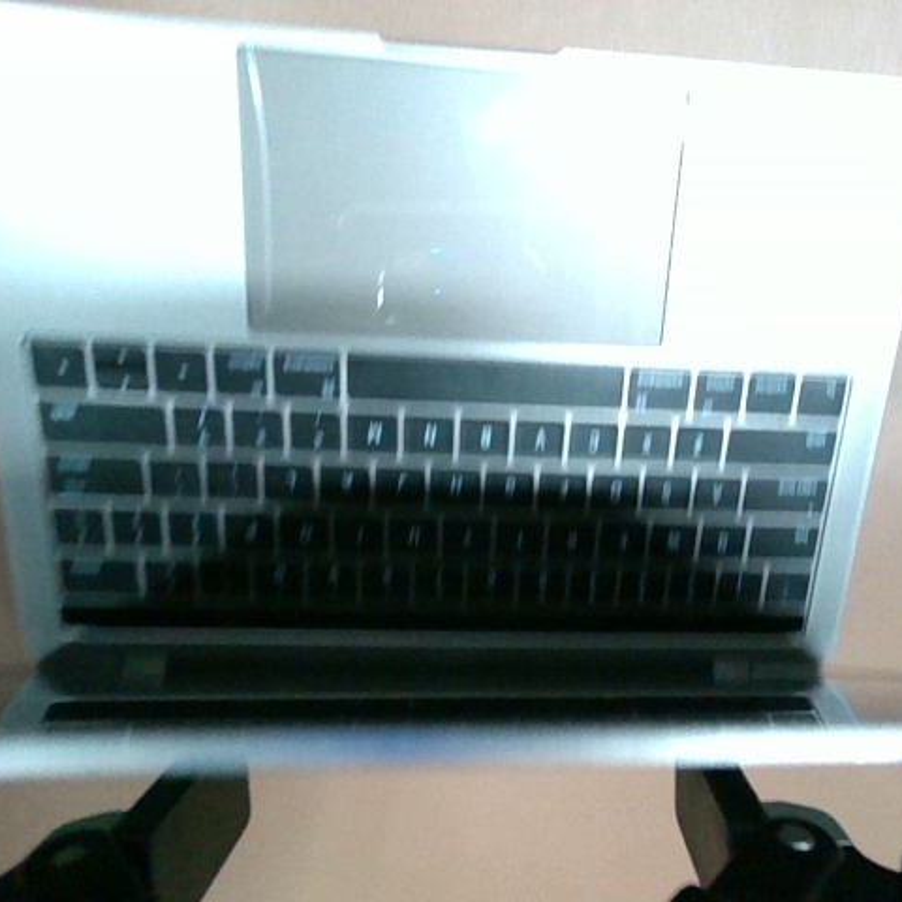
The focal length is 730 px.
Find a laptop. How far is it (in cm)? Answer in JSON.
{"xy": [470, 207], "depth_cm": 22.7}
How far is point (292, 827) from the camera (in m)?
0.296
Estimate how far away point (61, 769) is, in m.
0.260
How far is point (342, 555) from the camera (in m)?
0.257
